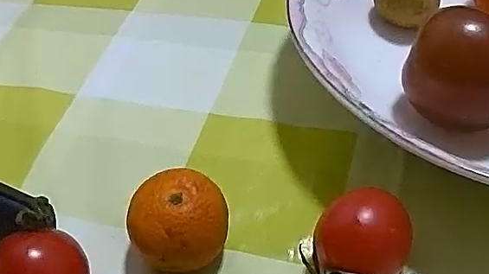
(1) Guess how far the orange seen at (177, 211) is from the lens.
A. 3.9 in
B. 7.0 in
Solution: B.
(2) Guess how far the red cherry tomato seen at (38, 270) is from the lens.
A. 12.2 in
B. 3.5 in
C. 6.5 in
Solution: C.
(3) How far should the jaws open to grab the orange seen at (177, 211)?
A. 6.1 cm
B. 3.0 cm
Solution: B.
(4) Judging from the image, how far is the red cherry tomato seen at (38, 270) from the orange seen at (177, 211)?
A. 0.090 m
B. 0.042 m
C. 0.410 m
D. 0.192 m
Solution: B.
